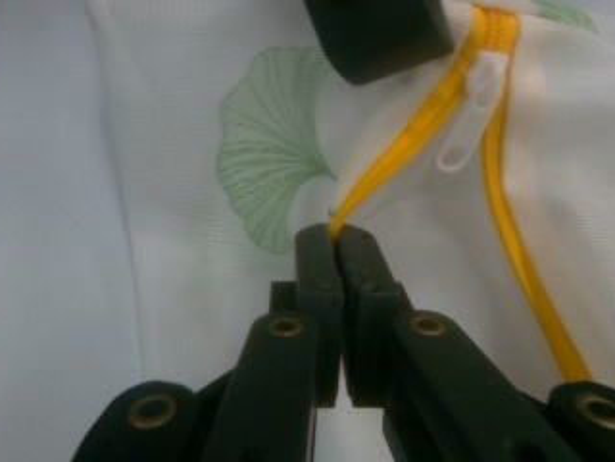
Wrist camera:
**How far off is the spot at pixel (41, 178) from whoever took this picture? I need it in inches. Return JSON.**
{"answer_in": 5.1}

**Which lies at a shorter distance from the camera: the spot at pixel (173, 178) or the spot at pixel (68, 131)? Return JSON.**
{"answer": "spot at pixel (173, 178)"}

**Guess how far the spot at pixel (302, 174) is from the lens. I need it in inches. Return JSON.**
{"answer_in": 4.5}

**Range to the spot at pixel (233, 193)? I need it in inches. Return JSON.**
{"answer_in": 4.5}

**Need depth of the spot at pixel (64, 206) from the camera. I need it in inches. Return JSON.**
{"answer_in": 5.0}

